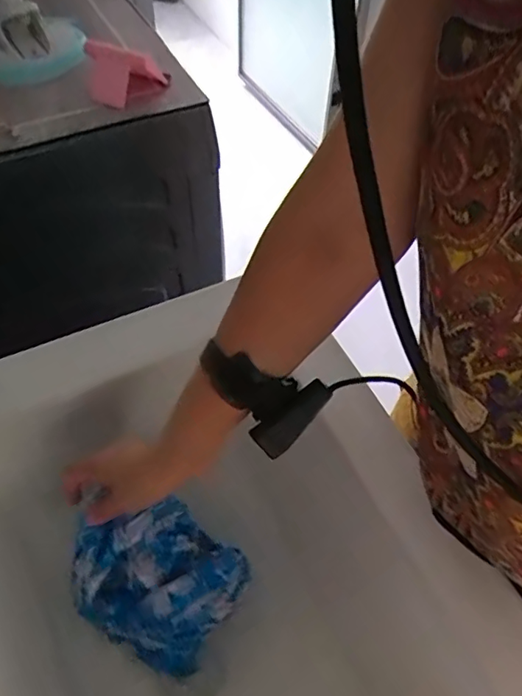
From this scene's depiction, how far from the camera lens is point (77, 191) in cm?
79.2

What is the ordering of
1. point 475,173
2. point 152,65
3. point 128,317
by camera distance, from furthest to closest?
point 152,65 → point 128,317 → point 475,173

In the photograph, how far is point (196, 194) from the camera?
0.878 meters

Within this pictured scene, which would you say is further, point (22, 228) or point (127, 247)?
point (127, 247)

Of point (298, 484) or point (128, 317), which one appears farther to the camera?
point (298, 484)

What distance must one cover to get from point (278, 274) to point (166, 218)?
589 mm

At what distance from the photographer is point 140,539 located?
476mm

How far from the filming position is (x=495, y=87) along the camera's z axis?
0.690ft

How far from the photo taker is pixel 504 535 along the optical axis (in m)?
0.314

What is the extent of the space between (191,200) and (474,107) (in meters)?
0.713

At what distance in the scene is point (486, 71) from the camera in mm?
209

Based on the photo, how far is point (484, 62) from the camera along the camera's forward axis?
0.208m

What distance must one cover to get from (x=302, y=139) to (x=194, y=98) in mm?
1867

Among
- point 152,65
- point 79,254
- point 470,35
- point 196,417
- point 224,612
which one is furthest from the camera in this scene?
point 79,254

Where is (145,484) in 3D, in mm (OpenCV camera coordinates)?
(-97, 114, 450)

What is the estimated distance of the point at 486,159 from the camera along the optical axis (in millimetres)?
225

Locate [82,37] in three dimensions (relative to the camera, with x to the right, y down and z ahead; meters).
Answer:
(-0.314, -0.545, 0.961)

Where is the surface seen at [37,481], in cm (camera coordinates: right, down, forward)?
(-22.3, 13.3, 53.6)

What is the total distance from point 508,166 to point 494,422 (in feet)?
0.385

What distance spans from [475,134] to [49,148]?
2.122 feet

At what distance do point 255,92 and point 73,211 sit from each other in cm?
176.8

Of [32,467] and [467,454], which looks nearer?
[467,454]

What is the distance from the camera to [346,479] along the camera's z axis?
633 mm
